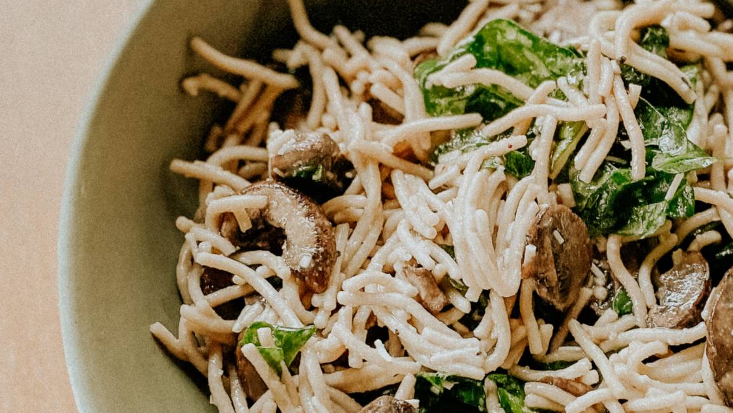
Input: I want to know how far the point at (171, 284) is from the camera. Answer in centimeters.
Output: Its depth is about 32.3 centimeters.
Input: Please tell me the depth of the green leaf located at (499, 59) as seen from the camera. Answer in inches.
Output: I'd say 13.1 inches.
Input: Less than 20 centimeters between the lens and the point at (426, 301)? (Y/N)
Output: N
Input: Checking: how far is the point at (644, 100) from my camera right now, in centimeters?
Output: Around 32.8 centimeters.
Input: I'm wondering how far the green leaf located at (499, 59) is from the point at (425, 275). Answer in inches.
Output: ~2.0 inches
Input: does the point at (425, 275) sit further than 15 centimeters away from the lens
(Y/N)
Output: Y
